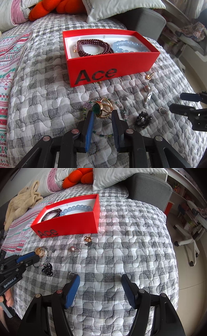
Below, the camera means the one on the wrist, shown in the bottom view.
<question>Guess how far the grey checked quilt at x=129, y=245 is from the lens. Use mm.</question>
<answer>149 mm or so.</answer>
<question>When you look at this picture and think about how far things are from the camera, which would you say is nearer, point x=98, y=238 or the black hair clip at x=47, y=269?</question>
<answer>The black hair clip at x=47, y=269.</answer>
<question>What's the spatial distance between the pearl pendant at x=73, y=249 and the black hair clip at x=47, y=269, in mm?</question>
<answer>Best guess: 66 mm.</answer>
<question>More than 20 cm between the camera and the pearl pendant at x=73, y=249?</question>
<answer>no</answer>
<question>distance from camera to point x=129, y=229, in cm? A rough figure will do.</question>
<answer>It's roughly 17 cm from the lens.</answer>
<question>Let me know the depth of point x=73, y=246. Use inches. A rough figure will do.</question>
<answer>About 6 in.</answer>
